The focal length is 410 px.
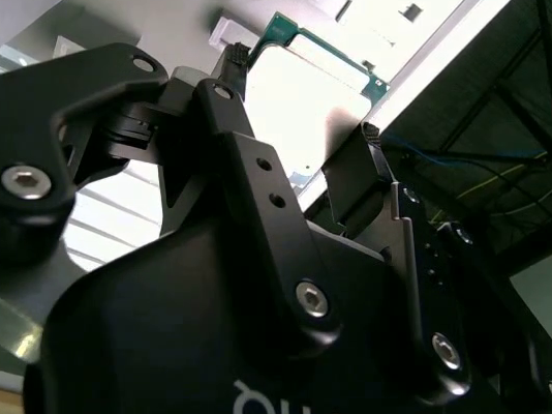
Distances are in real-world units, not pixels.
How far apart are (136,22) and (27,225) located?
0.202 m

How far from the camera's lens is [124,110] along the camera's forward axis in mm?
99

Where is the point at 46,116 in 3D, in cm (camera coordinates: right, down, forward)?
(-4.3, -1.7, 7.4)

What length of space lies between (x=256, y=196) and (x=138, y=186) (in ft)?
0.862

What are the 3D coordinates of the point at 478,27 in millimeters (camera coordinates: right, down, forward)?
(118, -104, 238)

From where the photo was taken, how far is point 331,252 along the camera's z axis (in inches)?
3.66

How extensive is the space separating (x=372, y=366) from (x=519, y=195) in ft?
5.112

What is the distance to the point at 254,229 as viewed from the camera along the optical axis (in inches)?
3.00

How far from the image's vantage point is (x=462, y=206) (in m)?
1.429

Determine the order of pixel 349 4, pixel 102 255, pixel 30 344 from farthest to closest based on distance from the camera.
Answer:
1. pixel 102 255
2. pixel 349 4
3. pixel 30 344

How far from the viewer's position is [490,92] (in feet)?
3.708

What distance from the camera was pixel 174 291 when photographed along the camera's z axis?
6.7 cm

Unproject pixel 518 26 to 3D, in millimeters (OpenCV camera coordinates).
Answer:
(603, -450, 1019)

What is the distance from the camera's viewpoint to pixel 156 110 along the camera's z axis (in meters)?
0.103

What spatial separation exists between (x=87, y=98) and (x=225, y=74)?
0.056 m

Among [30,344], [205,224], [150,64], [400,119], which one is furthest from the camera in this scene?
[400,119]

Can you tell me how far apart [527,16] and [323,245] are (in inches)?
46.90

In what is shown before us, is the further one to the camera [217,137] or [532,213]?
[532,213]

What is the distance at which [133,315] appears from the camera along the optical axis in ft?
0.199

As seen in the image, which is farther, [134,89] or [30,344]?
[134,89]

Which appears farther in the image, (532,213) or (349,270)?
(532,213)

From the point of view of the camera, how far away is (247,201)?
0.263ft

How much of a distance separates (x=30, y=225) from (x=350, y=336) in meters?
0.058
